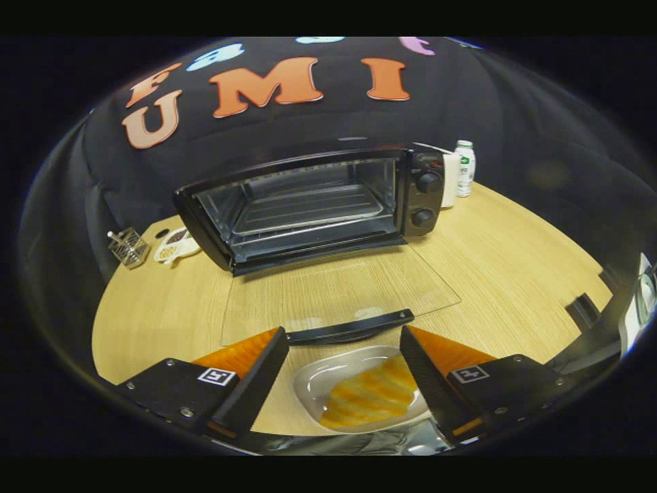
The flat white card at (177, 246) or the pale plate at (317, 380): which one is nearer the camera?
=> pale plate
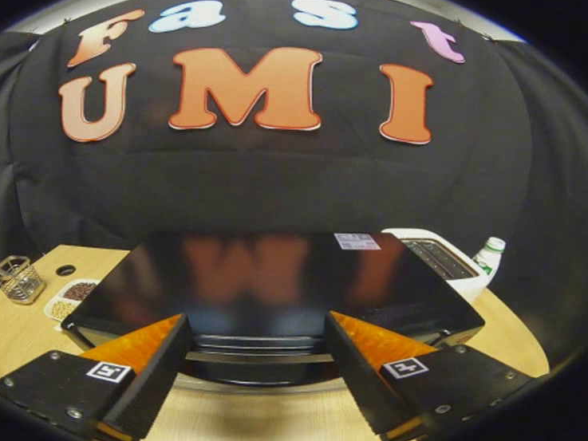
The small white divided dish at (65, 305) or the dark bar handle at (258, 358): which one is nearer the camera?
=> dark bar handle
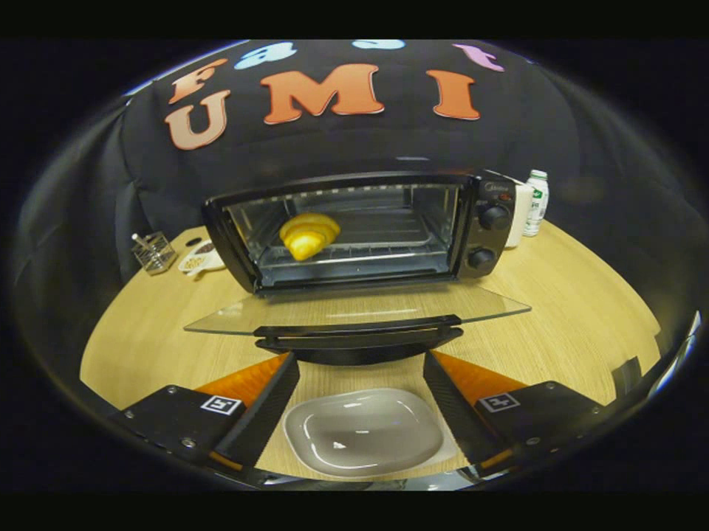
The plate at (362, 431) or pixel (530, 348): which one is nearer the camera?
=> plate at (362, 431)
